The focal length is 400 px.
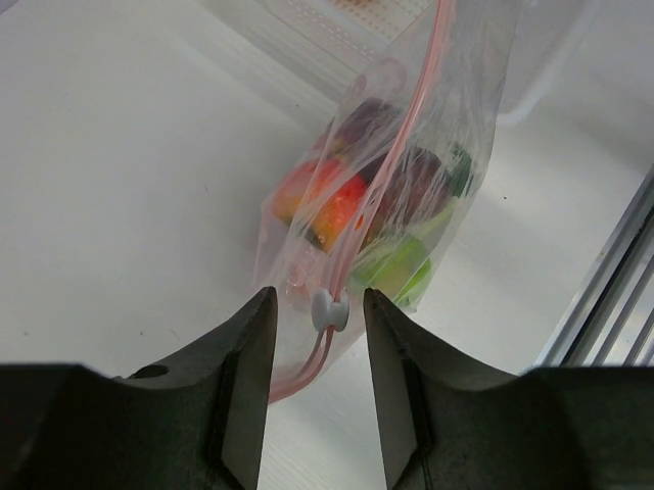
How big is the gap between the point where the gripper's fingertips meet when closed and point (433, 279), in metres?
0.302

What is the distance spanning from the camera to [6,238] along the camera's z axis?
39.7 centimetres

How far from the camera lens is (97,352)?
1.260ft

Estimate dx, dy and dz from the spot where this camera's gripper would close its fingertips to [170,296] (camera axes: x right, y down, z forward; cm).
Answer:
(-15.8, 2.9, 25.2)

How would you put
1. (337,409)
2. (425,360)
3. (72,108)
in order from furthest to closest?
1. (72,108)
2. (337,409)
3. (425,360)

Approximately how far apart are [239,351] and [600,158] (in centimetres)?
54.6

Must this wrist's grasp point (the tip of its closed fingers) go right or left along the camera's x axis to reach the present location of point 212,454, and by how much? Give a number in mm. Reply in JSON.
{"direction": "left", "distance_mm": 18}

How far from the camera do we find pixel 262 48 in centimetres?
46.5

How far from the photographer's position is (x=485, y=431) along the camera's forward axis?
0.047 meters

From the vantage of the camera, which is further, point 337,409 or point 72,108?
point 72,108

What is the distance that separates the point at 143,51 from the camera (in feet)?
1.482

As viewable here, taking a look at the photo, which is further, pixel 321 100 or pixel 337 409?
pixel 321 100

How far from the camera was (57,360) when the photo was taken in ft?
1.245

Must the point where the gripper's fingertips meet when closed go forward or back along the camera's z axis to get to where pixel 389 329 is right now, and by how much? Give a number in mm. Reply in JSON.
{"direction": "back", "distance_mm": 46}

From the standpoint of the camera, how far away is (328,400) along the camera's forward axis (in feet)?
1.293

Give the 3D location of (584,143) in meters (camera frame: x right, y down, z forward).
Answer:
(0.314, -0.129, 0.484)

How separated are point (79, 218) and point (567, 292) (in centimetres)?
53.4

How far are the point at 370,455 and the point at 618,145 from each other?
18.58 inches

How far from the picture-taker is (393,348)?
0.301 feet

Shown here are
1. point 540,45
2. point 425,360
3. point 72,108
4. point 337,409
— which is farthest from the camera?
point 540,45

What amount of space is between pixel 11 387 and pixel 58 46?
54.9 centimetres

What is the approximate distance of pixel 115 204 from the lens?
1.360 ft

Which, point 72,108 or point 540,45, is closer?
point 72,108

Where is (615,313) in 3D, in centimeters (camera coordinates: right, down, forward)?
(32.4, 7.4, 44.4)

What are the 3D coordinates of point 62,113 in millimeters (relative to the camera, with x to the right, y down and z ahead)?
(-289, -147, 428)

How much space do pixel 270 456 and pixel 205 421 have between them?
36.3 cm

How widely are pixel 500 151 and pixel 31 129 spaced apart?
524mm
